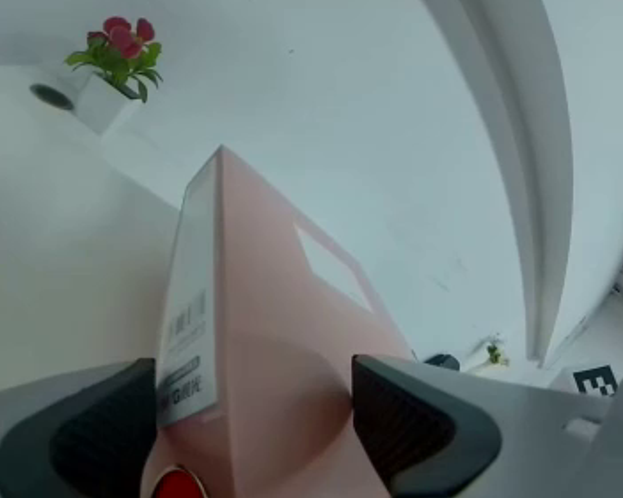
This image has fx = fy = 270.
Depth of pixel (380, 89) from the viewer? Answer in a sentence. Pixel (380, 89) sits about 506 millimetres away.
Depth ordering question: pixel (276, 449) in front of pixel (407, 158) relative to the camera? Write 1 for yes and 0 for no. 1
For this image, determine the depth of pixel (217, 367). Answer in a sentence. I'd say 69 millimetres.
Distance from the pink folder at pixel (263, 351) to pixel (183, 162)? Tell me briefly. Estimated: 465 millimetres.
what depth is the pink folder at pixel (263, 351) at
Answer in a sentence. I'd say 83 millimetres.
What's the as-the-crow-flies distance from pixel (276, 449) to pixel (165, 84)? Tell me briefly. Around 503 millimetres.
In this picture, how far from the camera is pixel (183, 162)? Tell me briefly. Depth: 443 millimetres.
